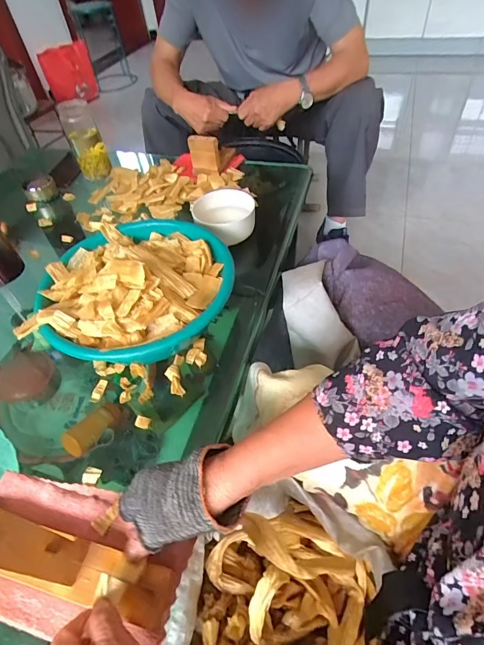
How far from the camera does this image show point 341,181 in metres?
1.16

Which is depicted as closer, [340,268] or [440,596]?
[440,596]

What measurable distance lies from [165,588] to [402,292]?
576 mm

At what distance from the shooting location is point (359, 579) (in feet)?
1.59

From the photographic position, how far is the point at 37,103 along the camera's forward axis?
1.81 metres

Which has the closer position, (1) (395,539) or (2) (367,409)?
(2) (367,409)

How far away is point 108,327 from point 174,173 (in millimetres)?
556

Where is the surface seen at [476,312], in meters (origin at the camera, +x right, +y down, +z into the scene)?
(0.176, -0.007, 0.280)

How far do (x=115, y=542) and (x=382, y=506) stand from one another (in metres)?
0.27

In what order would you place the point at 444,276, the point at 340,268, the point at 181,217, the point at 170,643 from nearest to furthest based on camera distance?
the point at 170,643, the point at 340,268, the point at 181,217, the point at 444,276

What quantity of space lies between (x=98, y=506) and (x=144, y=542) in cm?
10.4

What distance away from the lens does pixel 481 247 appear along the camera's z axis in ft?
4.35

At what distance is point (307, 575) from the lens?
40.5 centimetres

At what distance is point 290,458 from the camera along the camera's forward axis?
315mm

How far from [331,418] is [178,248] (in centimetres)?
36.3

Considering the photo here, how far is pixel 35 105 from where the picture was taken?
180.9 cm

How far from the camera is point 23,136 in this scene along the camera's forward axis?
1.40 m

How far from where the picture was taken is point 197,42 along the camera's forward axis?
3.602 feet

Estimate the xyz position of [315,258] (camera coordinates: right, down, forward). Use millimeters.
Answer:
(156, -137, 792)

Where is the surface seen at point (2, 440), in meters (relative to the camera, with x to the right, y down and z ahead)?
(-0.481, 0.238, 0.751)

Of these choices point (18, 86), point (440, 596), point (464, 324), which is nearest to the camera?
point (440, 596)

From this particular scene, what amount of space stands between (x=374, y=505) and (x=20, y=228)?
1627 millimetres

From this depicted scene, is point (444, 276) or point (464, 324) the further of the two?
point (444, 276)
